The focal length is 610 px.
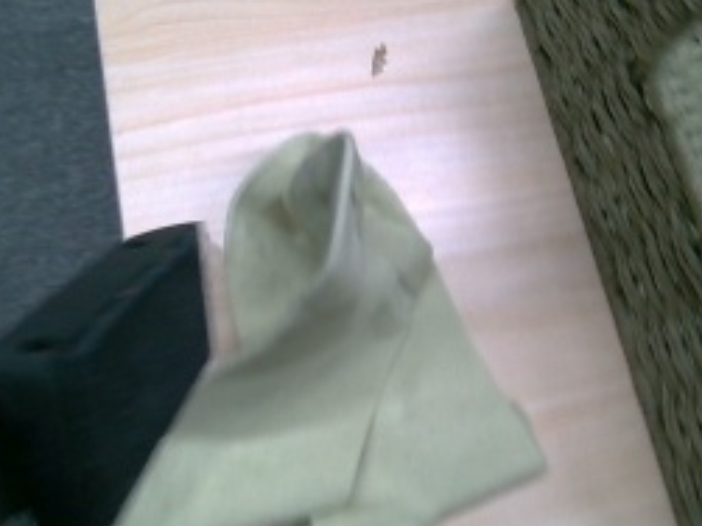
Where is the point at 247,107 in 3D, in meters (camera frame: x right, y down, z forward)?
(-0.041, -0.063, 0.253)

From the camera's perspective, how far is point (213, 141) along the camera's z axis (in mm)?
248

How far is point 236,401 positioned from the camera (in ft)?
0.723

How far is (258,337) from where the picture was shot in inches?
8.92

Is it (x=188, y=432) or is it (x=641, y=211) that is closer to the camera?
(x=641, y=211)

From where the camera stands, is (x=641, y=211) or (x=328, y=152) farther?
(x=328, y=152)

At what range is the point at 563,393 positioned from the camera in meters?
0.221

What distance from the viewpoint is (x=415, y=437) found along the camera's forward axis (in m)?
0.217

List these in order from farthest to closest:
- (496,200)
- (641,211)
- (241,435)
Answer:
(496,200), (241,435), (641,211)

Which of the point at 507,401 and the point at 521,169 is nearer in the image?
the point at 507,401

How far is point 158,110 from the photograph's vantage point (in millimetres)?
252

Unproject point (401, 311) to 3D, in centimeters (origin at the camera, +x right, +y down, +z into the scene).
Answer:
(1.9, 1.8, 22.9)

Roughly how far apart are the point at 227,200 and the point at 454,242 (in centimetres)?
8.9

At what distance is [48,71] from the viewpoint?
97.3 cm

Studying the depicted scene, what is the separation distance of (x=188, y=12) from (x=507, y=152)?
0.148 meters

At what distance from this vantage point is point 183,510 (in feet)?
0.693

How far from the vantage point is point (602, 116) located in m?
0.207

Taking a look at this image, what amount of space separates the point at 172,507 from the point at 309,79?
0.170m

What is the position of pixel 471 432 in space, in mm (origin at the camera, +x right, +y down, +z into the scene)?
(44, 61, 217)

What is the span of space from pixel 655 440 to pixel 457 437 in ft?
0.241

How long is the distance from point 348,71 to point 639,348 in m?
0.161

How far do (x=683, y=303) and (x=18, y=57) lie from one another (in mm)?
1056

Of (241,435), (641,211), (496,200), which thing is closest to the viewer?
(641,211)
